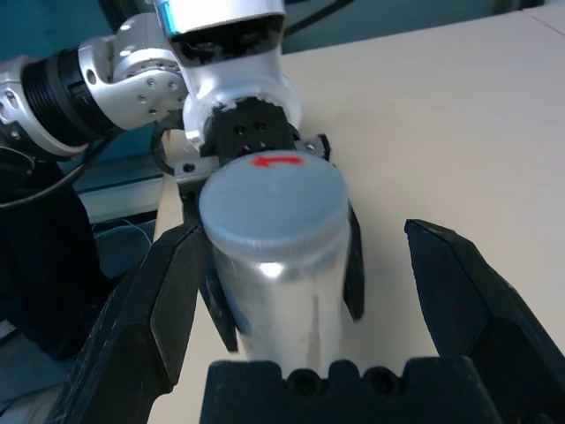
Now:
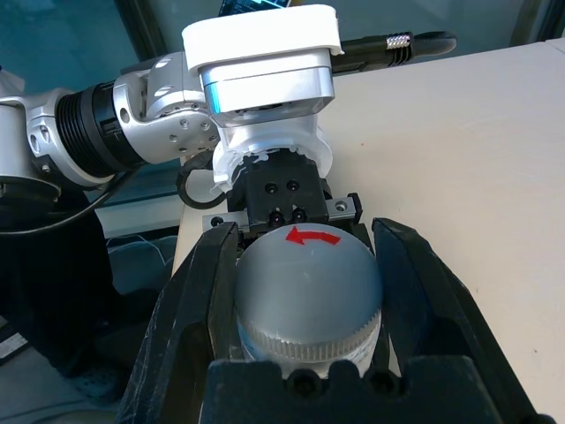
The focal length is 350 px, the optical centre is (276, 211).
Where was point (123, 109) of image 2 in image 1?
[89, 71]
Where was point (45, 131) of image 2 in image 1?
[11, 97]
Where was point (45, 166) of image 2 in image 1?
[14, 133]
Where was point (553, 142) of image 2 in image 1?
[527, 108]
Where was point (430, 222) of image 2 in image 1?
[406, 187]
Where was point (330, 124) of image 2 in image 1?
[310, 96]
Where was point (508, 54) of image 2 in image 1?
[487, 24]
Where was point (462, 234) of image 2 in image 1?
[437, 198]
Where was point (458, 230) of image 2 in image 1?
[433, 194]
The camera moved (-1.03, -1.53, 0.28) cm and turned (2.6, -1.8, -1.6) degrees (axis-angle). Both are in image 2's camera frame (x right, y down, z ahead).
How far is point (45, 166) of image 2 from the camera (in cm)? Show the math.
Same point in image 1: (14, 133)
Lens distortion: small
Without the rotation = (14, 133) rotated by (-2.6, 1.8, 1.6) degrees = (35, 144)
Disparity in y = 144 - 166 = -22 px
Pixels from centre = 144 - 211 = -67 px
Depth = (focal length * move down - pixels from centre * move ahead) / disparity = (350 * (-1.53) - (-67) * 0.28) / (-22) = (-535.5 - (-18.76)) / (-22) = -516.74 / (-22) = 23.5 cm
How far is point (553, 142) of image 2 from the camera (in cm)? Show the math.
Same point in image 1: (527, 108)
Lens distortion: small
Without the rotation = (527, 108) rotated by (-2.6, 1.8, 1.6) degrees = (544, 130)
Disparity in y = 130 - 142 = -12 px
Pixels from centre = 130 - 211 = -81 px
Depth = (focal length * move down - pixels from centre * move ahead) / disparity = (350 * (-1.53) - (-81) * 0.28) / (-12) = (-535.5 - (-22.68)) / (-12) = -512.82 / (-12) = 42.7 cm
